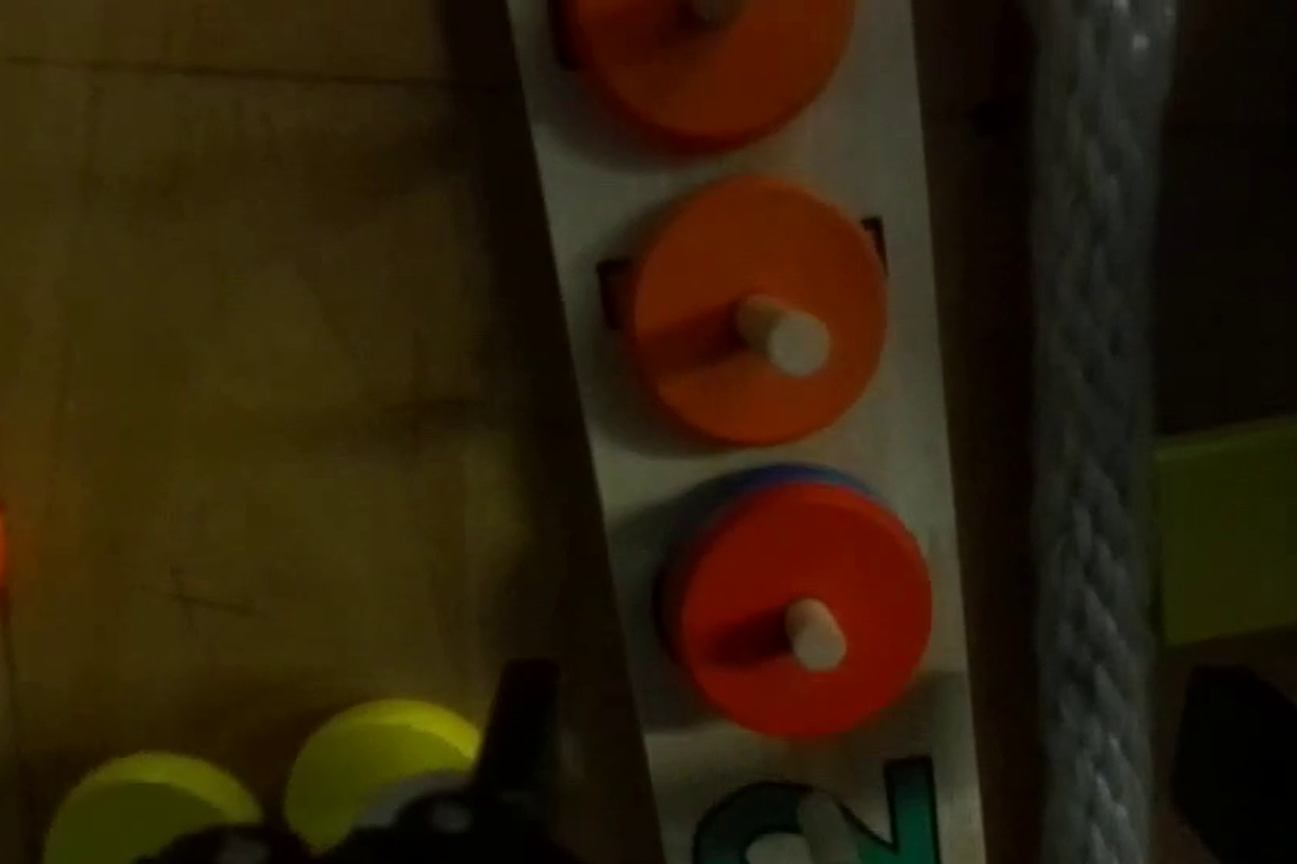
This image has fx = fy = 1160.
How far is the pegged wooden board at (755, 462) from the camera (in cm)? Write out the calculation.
Real span ≈ 5.3 cm
Edges: (593, 477), (950, 445)
Apparent span = √((950 − 593)² + (477 − 445)²) = 358 px
Depth = focal length × real span / apparent span = 1160 × 5.3 / 358 = 17.2 cm
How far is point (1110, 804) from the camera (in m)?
0.189
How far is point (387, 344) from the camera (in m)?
0.176
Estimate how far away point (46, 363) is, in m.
0.175
